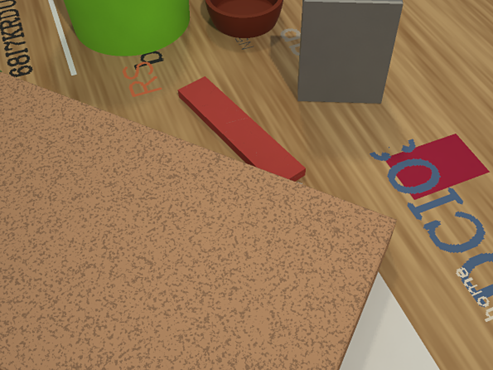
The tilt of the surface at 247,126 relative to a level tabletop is 0°.
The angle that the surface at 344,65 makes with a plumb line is 0°.
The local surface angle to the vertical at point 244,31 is 15°.
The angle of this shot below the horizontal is 52°.
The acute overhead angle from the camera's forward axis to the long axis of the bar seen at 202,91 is 35°.
